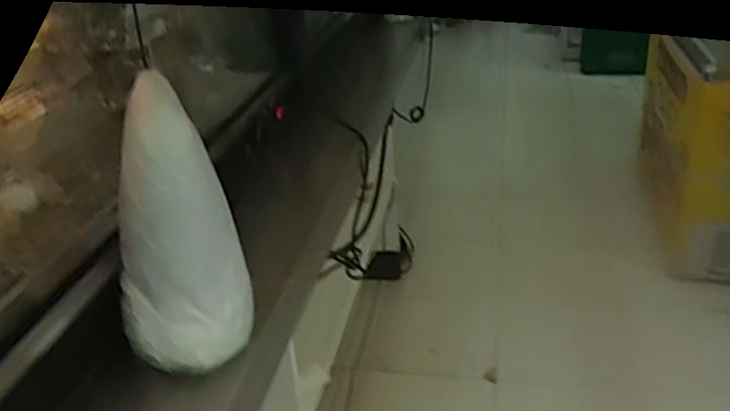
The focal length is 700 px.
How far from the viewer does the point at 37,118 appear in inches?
40.49

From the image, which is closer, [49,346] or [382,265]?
[49,346]

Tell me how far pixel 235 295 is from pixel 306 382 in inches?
25.35

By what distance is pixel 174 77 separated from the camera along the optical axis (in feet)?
5.71

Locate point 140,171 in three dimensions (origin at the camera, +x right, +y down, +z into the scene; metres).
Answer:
(-0.224, -0.034, 0.698)

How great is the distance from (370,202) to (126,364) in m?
1.36

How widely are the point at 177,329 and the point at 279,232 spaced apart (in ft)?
2.16

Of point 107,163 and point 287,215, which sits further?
point 287,215

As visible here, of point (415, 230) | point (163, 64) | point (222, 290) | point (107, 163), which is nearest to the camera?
point (222, 290)

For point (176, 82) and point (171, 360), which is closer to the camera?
point (171, 360)

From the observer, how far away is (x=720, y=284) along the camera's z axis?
213.4 cm

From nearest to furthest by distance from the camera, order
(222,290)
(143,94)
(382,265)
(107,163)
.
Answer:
(143,94), (222,290), (107,163), (382,265)

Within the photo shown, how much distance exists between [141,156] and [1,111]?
486 millimetres

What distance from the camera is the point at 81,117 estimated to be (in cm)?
100.3

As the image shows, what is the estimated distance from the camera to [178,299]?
0.77m

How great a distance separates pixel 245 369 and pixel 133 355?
144 mm

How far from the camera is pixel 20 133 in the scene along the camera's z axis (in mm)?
1044

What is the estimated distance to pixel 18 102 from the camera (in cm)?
102.7

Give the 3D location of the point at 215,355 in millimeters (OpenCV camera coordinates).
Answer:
(-175, 176, 821)

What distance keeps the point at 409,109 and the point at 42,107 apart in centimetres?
177.0

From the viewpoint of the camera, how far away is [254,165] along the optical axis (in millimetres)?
1351

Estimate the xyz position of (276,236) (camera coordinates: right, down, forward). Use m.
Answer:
(-0.182, 0.064, 1.439)

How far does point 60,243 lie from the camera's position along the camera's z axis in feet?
3.12
